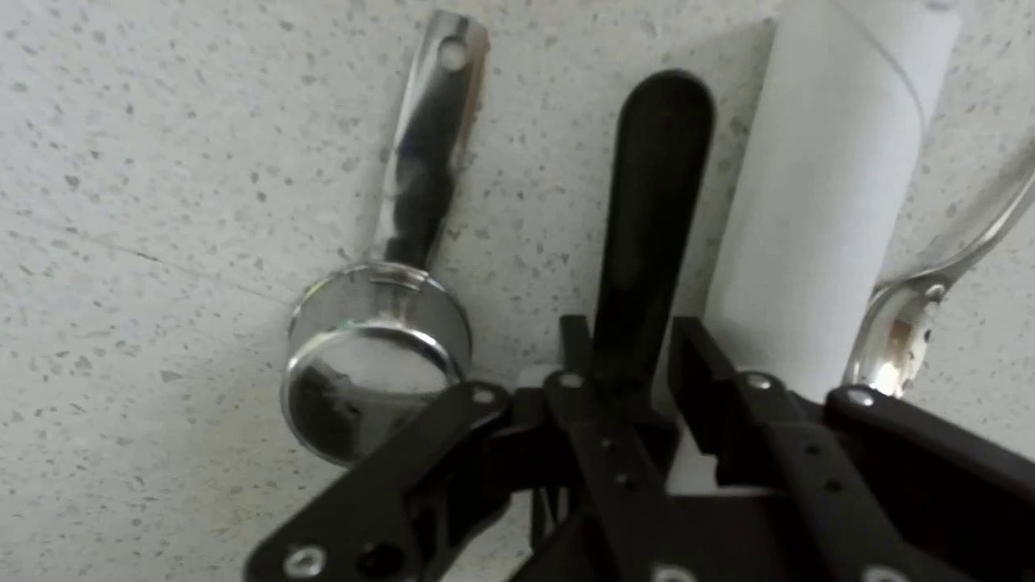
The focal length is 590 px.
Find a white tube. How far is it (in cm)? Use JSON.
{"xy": [816, 195], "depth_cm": 15.4}
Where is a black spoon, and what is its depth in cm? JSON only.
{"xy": [659, 195], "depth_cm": 16.0}
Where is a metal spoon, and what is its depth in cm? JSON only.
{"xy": [897, 331], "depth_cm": 20.4}
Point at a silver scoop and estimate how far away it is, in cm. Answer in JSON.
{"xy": [377, 360], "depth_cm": 14.7}
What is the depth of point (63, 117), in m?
0.15
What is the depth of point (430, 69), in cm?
15.2
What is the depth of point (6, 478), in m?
0.19
